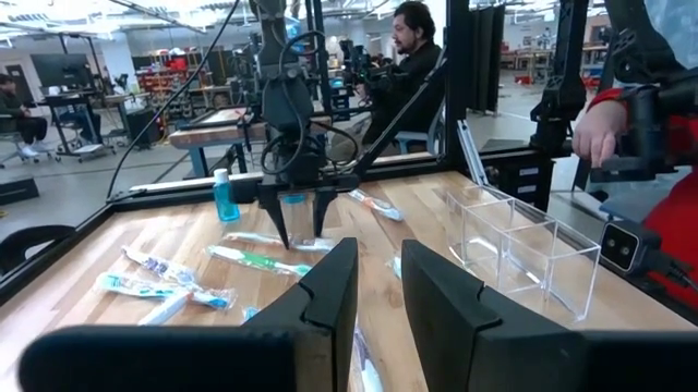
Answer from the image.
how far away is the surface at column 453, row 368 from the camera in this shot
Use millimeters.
Measured from the camera, the surface at column 453, row 368 is 69 millimeters away.
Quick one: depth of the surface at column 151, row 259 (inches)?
The camera sees the surface at column 151, row 259 at a depth of 20 inches.
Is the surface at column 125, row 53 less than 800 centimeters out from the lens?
Yes.
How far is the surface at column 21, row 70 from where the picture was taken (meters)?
The range from the camera to the surface at column 21, row 70 is 4.14 meters.
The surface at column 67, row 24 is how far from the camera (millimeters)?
The depth of the surface at column 67, row 24 is 4165 millimeters.
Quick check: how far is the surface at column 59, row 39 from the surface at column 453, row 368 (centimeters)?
The actual distance between the surface at column 59, row 39 and the surface at column 453, row 368 is close to 582 centimeters.
